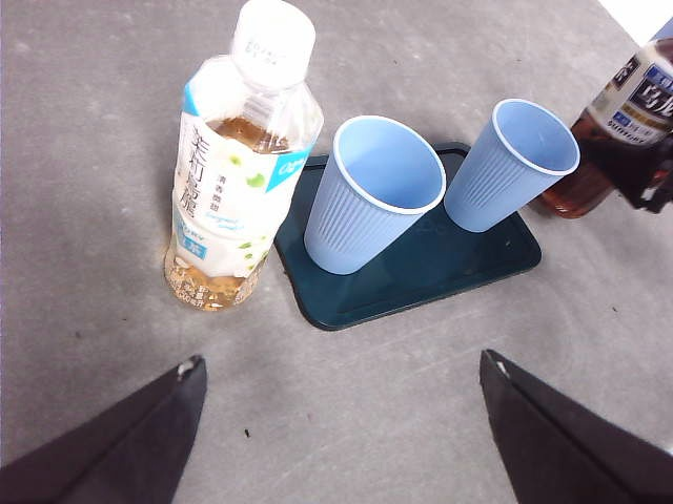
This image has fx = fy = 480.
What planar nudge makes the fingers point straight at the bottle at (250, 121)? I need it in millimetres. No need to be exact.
41 to the left and 52 up
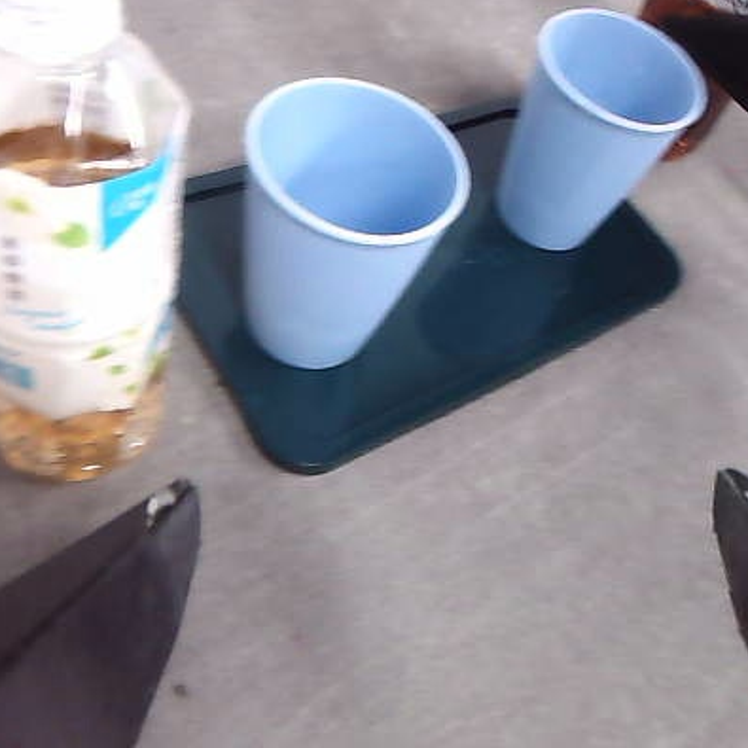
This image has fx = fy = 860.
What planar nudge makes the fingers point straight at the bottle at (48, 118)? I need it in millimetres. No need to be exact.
97 to the left and 39 up
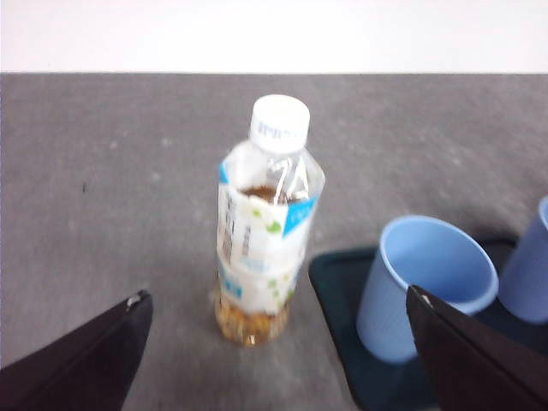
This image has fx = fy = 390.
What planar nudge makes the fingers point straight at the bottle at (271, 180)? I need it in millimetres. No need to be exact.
6 to the left and 11 up
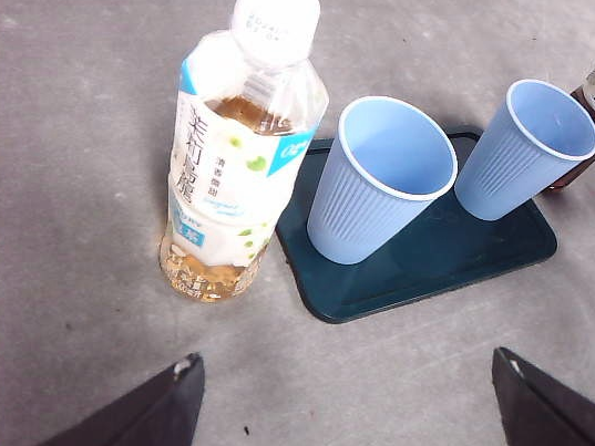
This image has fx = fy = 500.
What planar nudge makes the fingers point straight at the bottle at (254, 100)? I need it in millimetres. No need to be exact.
39 to the left and 55 up
